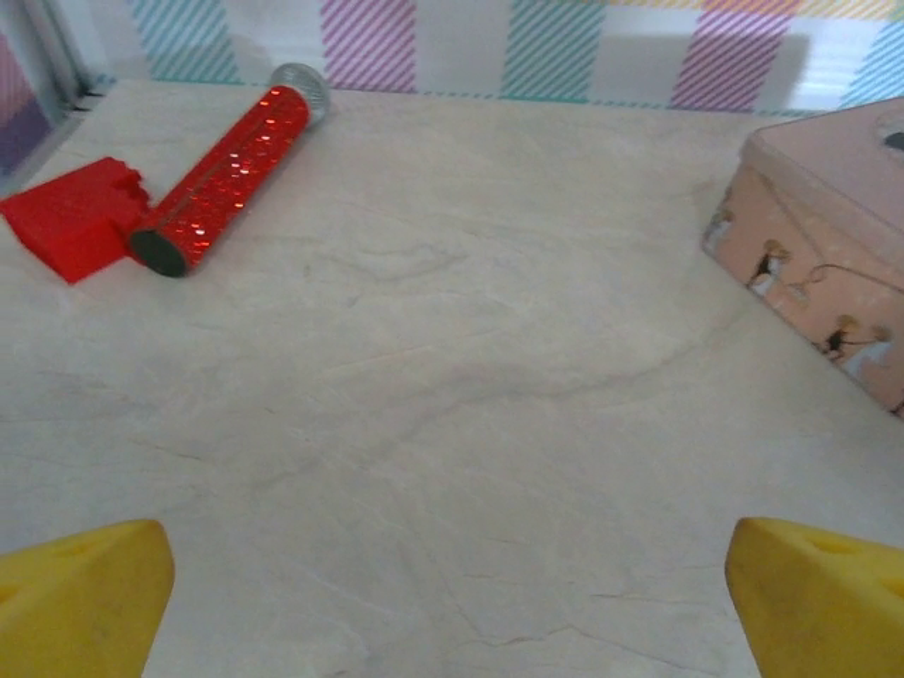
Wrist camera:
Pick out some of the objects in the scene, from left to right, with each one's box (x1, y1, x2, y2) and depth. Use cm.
red plastic block: [0, 157, 150, 284], 33.3 cm
red sequin microphone: [130, 64, 329, 277], 32.9 cm
pink tin box: [703, 97, 904, 417], 31.6 cm

